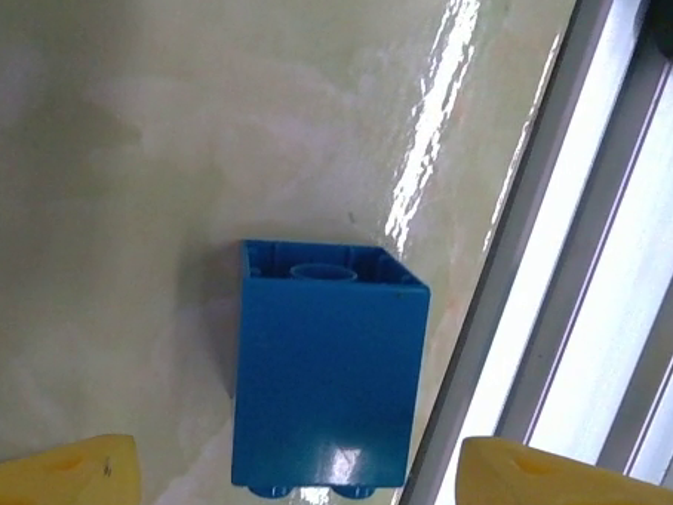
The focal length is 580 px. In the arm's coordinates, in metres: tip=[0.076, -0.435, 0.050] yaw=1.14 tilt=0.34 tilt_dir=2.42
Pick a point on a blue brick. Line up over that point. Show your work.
Blue brick: pixel (328, 365)
Going straight down, the gripper lands at: (294, 412)
Gap right in the picture: about 0.005 m
Gap up in the picture: about 0.008 m
Picture right, in the arm's axes = (cos(yaw), sin(yaw)) = (cos(1.14), sin(1.14)) = (0.418, 0.909)
Picture up, in the arm's axes = (-sin(yaw), cos(yaw)) = (-0.909, 0.418)
Move = gap right * picture right + gap up * picture up = 0.005 * (0.418, 0.909) + 0.008 * (-0.909, 0.418) = (-0.005, 0.008) m
Target = tip + move = (0.076, -0.435) + (-0.005, 0.008) = (0.071, -0.427) m
Distance to move = sqrt((-0.005)^2 + 0.008^2) = 0.009 m
Lined up already (within 0.02 m)? 0.009 < 0.02, so yes
